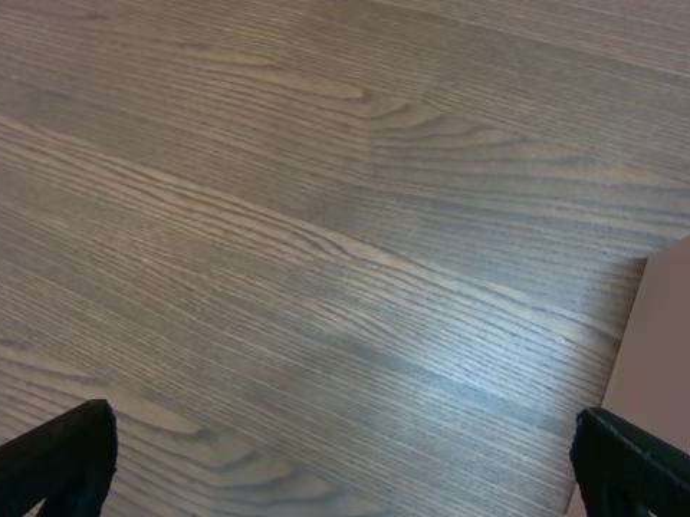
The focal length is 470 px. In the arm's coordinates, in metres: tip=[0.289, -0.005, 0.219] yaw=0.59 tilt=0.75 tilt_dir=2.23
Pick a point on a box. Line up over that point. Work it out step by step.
Box: pixel (661, 387)
Spot straight below the gripper: (366, 408)
Error right in the image ≈ 0.156 m
Error up in the image ≈ 0.012 m
Image right, in the arm's axes = (cos(yaw), sin(yaw)) = (cos(0.59), sin(0.59)) = (0.831, 0.556)
Image up, in the arm's axes = (-sin(yaw), cos(yaw)) = (-0.556, 0.831)
Move = error right · image right + error up · image up = 0.156 · (0.831, 0.556) + 0.012 · (-0.556, 0.831) = (0.123, 0.097) m
New position = tip + move = (0.289, -0.005) + (0.123, 0.097) = (0.412, 0.092) m
Distance to move = √(0.123² + 0.097²) = 0.157 m
Lined up already (within 0.02 m)? 0.157 ≥ 0.02, so no
